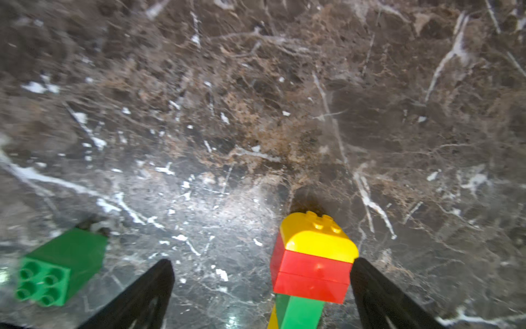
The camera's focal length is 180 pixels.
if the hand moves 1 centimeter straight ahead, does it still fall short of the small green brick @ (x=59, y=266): Yes
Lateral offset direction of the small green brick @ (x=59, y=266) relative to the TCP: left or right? Left
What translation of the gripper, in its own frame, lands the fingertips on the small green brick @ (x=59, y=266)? Left 147 mm, down 33 mm, forward 24 mm
